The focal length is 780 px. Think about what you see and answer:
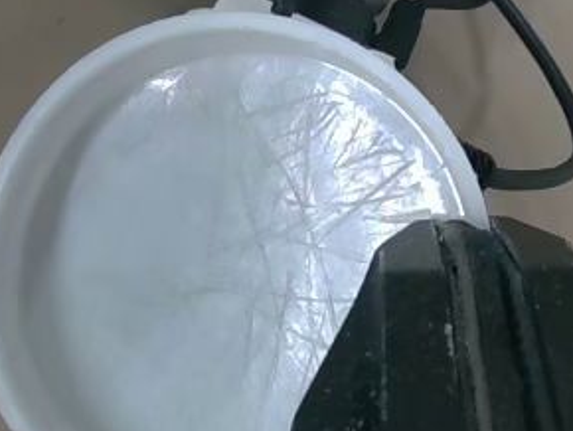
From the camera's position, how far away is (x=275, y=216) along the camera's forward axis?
0.11 m

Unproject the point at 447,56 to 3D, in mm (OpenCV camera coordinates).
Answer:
(61, -61, 289)

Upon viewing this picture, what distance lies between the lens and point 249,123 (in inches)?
4.20

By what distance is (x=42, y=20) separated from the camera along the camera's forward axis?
25.8 centimetres

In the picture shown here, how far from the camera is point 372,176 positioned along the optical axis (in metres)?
0.11

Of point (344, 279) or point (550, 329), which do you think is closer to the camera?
point (550, 329)

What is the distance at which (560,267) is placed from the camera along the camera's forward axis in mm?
71

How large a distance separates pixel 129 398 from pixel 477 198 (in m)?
0.05

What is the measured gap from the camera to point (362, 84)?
0.10 metres

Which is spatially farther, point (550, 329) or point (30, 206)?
point (30, 206)

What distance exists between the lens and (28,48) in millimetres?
255

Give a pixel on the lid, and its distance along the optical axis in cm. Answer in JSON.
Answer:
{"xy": [190, 289], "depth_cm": 10.8}

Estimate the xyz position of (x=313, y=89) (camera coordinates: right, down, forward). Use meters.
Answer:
(0.004, -0.017, 0.105)

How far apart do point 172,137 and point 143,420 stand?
37mm

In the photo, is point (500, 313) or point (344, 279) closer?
point (500, 313)

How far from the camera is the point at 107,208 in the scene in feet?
0.35
